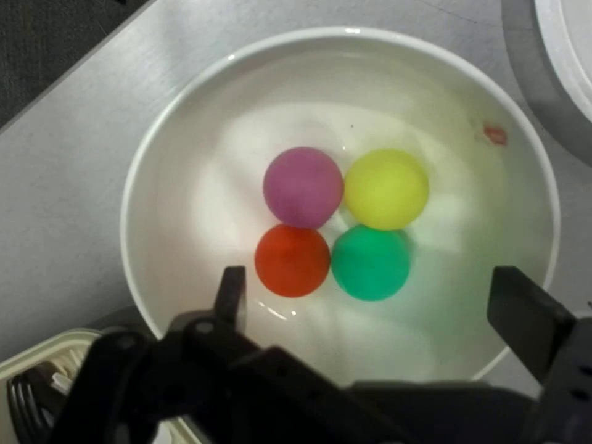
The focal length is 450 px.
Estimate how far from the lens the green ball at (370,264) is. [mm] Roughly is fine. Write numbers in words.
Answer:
Two hundred twenty-five millimetres.
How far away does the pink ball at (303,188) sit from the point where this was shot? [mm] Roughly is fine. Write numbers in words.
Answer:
Two hundred thirteen millimetres.
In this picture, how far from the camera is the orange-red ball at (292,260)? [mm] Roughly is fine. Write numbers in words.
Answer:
Two hundred thirty-one millimetres.
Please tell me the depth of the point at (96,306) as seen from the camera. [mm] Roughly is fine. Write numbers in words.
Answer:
Two hundred ninety-six millimetres.
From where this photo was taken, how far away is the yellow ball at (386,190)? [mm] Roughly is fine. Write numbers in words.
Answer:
Two hundred ten millimetres.
